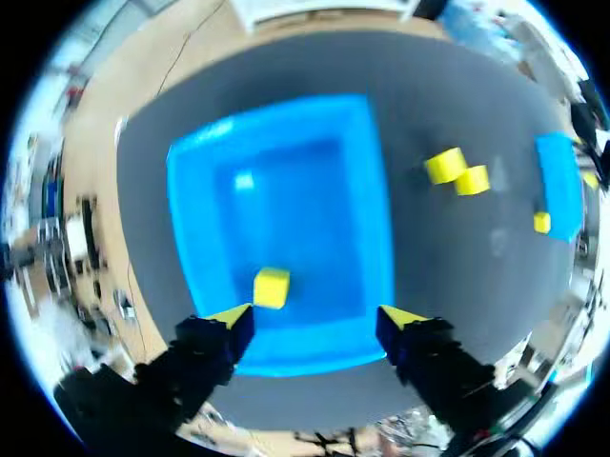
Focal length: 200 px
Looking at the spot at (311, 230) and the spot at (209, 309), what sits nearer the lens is the spot at (209, 309).
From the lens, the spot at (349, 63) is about 7.0 inches away.
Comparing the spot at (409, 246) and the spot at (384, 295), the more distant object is the spot at (409, 246).
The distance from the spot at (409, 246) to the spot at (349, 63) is 9.2 inches.
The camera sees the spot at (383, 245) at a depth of 5.8 inches.
